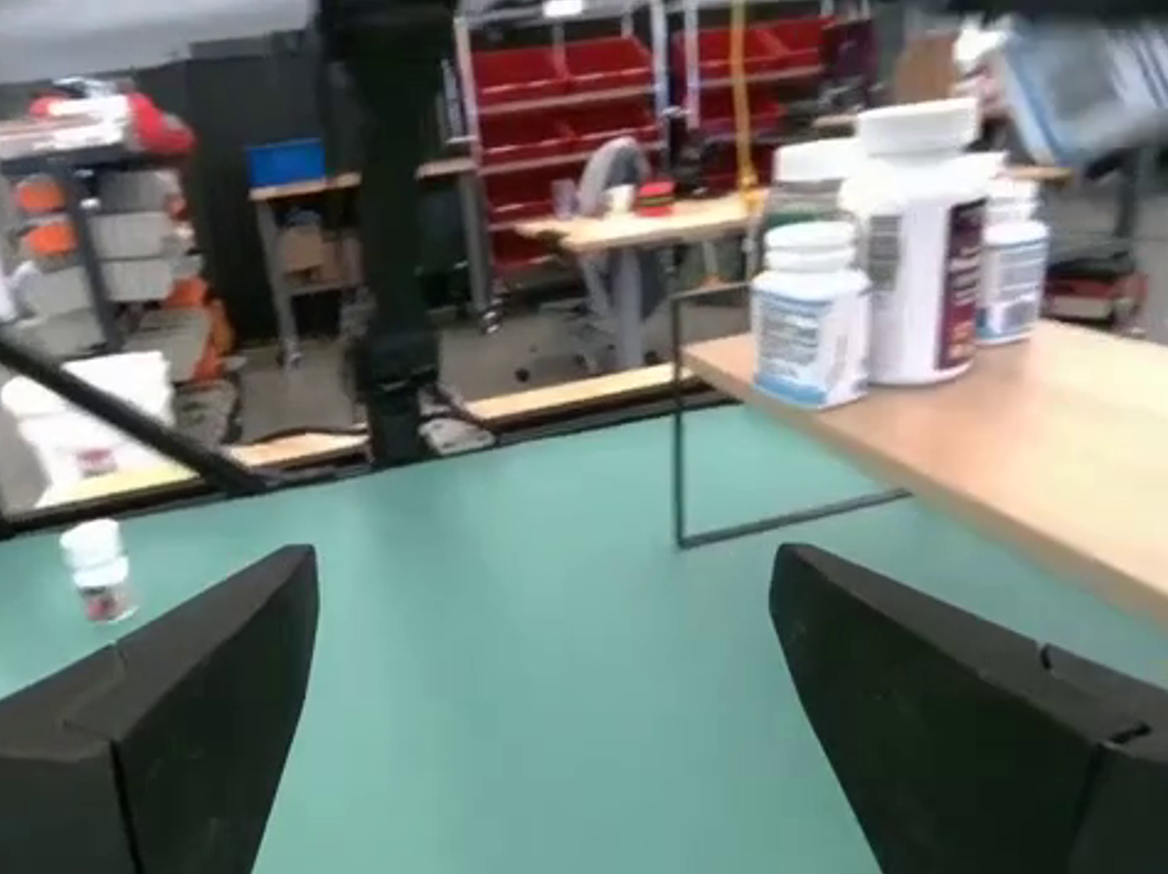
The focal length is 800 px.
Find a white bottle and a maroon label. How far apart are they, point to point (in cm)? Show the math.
White bottle: at (811, 286), depth ≈ 36.9 cm
Maroon label: at (964, 222), depth ≈ 36.3 cm
Offset in the image plane ≈ 7.5 cm
Depth offset = 36.9 - 36.3 = 0.6 cm
Distance = √(offset in the image plane² + depth offset²) = √(7.5² + 0.6²) = 7.5 cm
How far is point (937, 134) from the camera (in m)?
0.356
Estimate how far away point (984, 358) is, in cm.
41.8
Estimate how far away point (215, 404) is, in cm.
301.5
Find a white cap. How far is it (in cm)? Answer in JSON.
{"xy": [932, 126], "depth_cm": 35.5}
